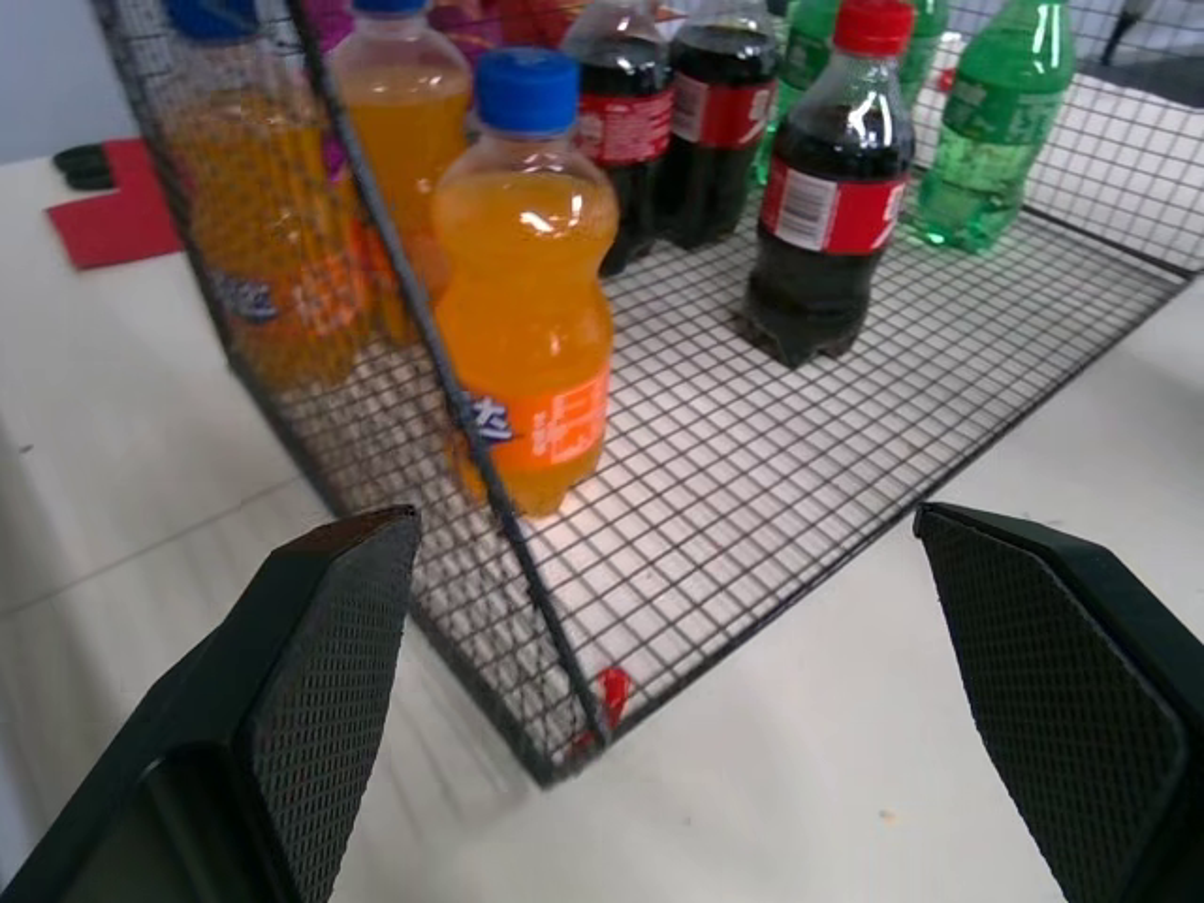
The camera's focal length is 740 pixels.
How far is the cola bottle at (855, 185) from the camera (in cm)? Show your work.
Real span: about 5.3 cm
Opposite edges: (772, 167), (901, 195)
Apparent span = sqrt((901 - 772)^2 + (195 - 167)^2) = 132 px
Distance from the camera = focal length * real span / apparent span = 740 * 5.3 / 132 = 29.7 cm
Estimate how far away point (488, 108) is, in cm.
19.0
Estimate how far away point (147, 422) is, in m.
0.311
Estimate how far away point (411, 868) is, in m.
0.197
